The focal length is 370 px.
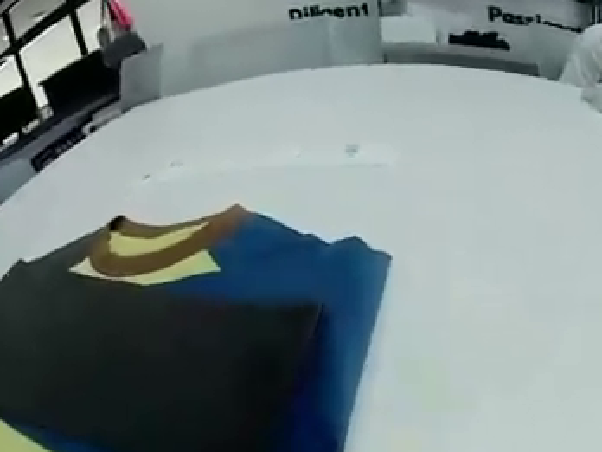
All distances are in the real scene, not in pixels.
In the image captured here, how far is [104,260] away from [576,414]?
308 millimetres

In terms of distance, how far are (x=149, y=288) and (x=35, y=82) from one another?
14.355 feet

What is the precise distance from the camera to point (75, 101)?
273.8cm

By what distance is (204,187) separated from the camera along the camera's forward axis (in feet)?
1.080

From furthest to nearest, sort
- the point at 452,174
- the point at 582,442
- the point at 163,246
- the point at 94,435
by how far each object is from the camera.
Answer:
1. the point at 452,174
2. the point at 163,246
3. the point at 94,435
4. the point at 582,442

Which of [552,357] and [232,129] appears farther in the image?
[232,129]

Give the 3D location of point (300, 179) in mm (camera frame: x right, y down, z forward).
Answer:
(-1, -40, 306)

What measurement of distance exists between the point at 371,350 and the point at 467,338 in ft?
0.150

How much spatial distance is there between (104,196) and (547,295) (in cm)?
43.1

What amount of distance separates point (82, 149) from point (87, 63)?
2.851 metres

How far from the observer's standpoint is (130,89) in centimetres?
198.9

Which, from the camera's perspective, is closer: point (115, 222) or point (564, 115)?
point (115, 222)

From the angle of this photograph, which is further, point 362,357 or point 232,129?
point 232,129

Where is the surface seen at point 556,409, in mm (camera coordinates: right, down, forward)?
(106, 67, 108)

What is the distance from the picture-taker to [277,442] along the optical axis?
0.114 meters

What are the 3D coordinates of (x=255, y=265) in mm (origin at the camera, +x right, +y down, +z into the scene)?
(-26, 23, 208)

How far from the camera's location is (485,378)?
0.128 m

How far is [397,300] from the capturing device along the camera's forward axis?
0.572ft

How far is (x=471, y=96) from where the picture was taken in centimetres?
50.9

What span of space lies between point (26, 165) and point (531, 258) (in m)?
2.262

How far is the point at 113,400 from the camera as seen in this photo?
14.2 centimetres

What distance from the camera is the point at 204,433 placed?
122mm

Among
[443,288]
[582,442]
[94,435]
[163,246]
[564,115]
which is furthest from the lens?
[564,115]
